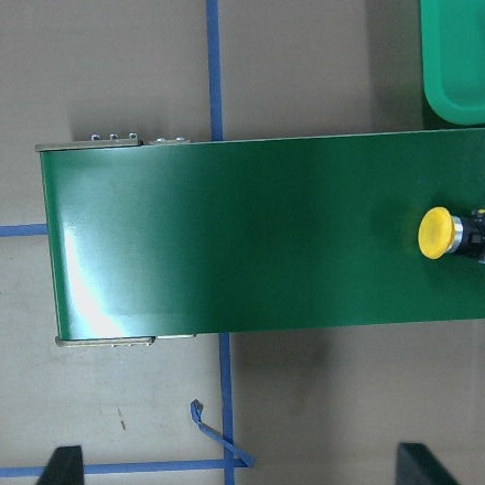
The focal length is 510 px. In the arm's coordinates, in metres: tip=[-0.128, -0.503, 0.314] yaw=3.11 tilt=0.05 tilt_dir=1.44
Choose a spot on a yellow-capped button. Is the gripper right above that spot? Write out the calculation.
Yellow-capped button: pixel (435, 234)
Going straight down, the gripper lands at: (219, 292)
Error right in the picture ≈ 0.159 m
Error up in the picture ≈ 0.046 m
Picture right, in the arm's axes = (cos(yaw), sin(yaw)) = (cos(3.11), sin(3.11)) = (-1.000, 0.032)
Picture up, in the arm's axes = (-sin(yaw), cos(yaw)) = (-0.032, -1.000)
Move = error right * picture right + error up * picture up = 0.159 * (-1.000, 0.032) + 0.046 * (-0.032, -1.000) = (-0.160, -0.041) m
New position = tip + move = (-0.128, -0.503) + (-0.160, -0.041) = (-0.288, -0.544) m
Distance to move = sqrt((-0.160)^2 + (-0.041)^2) = 0.165 m
Lined up (within 0.02 m)? 0.165 >= 0.02, so no
